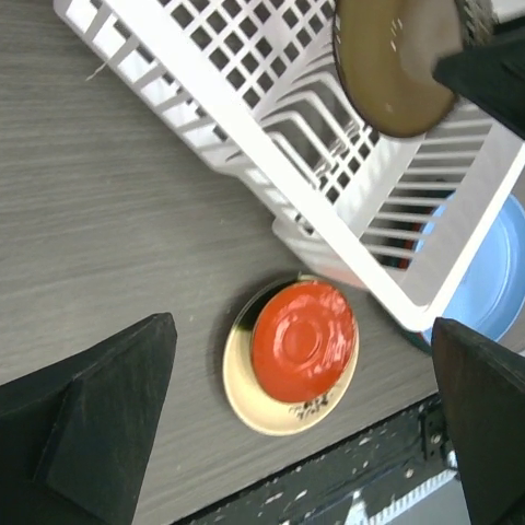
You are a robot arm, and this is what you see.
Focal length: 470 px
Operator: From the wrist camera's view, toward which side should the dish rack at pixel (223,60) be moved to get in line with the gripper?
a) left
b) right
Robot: b
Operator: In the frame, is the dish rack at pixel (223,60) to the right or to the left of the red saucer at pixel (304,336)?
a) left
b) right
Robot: a
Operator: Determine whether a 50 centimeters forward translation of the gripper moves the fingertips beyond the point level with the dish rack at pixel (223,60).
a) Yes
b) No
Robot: a
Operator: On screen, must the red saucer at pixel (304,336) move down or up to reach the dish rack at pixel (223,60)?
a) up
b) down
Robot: a
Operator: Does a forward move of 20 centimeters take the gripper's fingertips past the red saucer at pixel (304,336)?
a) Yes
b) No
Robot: a
